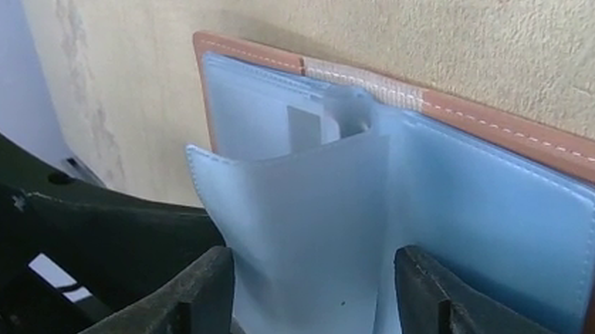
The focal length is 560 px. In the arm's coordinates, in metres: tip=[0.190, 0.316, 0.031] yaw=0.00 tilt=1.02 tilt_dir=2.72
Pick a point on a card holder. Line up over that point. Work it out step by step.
Card holder: at (325, 176)
Where the gripper would land: (316, 257)
Error right in the picture ≈ 0.002 m
Error up in the picture ≈ 0.025 m
Picture right, in the arm's axes = (cos(yaw), sin(yaw)) = (cos(0.00), sin(0.00)) = (1.000, 0.000)
Picture up, in the arm's axes = (-sin(yaw), cos(yaw)) = (0.000, 1.000)
Move = error right × picture right + error up × picture up = 0.002 × (1.000, 0.000) + 0.025 × (0.000, 1.000) = (0.002, 0.025) m
Target = tip + move = (0.190, 0.316) + (0.002, 0.025) = (0.192, 0.341) m
Distance to move = √(0.002² + 0.025²) = 0.025 m
Lined up before moving (within 0.02 m)? 0.025 ≥ 0.02, so no
